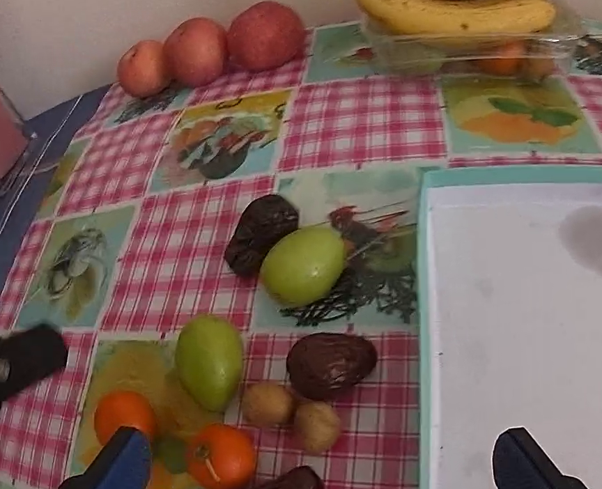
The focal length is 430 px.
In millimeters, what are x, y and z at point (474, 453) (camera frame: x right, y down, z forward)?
(82, 96, 171)

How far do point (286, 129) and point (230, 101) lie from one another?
91 millimetres

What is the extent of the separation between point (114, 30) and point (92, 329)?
1.361 ft

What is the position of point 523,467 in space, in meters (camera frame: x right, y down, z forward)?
(0.052, 0.050, 0.079)

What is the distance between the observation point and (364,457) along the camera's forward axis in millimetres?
189

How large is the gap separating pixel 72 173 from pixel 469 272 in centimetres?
40.7

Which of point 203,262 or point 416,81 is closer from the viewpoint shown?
point 203,262

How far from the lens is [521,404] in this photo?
6.98 inches

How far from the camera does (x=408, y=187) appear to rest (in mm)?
275

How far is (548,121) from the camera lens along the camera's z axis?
0.898 feet

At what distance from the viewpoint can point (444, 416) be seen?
0.19m

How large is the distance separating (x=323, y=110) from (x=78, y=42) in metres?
0.41

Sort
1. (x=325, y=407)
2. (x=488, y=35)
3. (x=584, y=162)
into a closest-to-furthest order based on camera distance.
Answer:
(x=325, y=407), (x=584, y=162), (x=488, y=35)

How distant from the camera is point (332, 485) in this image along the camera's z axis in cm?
18.5

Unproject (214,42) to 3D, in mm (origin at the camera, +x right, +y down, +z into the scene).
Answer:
(-92, -216, 412)

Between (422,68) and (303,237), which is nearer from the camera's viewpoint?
(303,237)

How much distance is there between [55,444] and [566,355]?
12.89 inches

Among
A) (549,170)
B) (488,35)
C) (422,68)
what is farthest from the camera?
(422,68)

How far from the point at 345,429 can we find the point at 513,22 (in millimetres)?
317

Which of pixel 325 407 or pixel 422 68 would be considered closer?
pixel 325 407

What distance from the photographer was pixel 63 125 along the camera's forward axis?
1.724 feet

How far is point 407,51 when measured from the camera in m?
0.30

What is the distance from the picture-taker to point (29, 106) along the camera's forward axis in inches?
23.15
